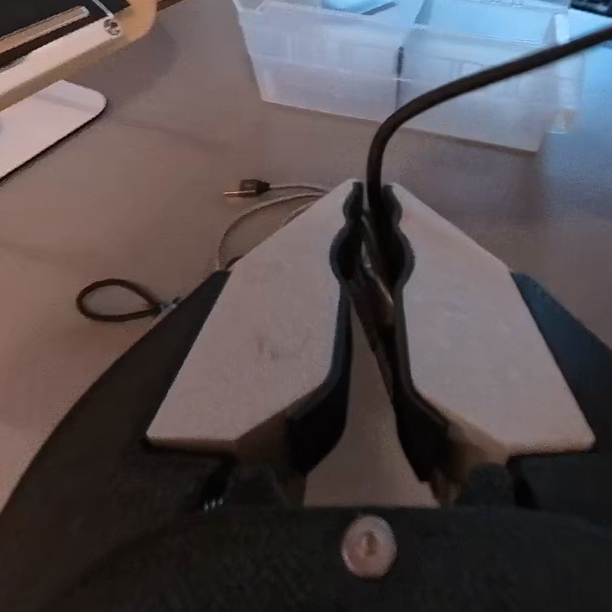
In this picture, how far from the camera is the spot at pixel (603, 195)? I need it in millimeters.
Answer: Its depth is about 335 mm.
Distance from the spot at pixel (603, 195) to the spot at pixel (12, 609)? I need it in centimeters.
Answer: It comes to 40.8 cm.
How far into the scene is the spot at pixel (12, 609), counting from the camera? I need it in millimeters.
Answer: It's 60 mm away.
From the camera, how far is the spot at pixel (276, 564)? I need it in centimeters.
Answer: Roughly 5.5 cm from the viewpoint.
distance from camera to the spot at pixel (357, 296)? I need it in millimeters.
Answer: It's about 191 mm away.
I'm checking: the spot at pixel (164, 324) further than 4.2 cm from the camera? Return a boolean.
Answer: True
